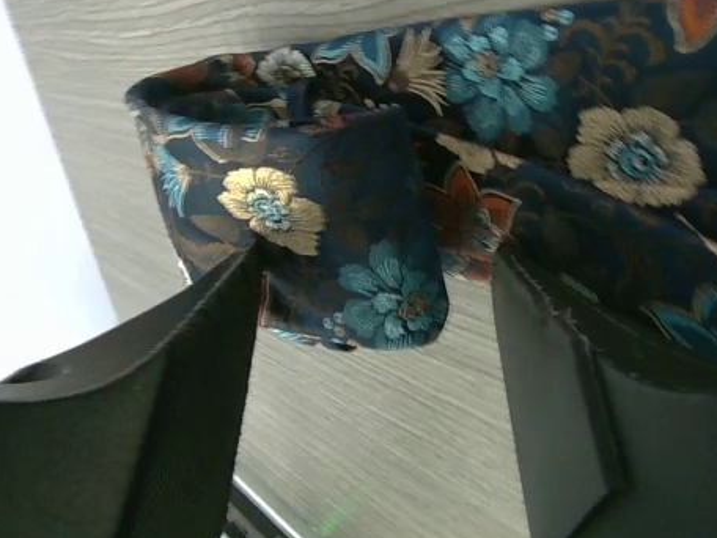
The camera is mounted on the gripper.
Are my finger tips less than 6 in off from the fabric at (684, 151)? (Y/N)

Y.

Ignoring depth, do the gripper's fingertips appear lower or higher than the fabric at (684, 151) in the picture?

Lower.

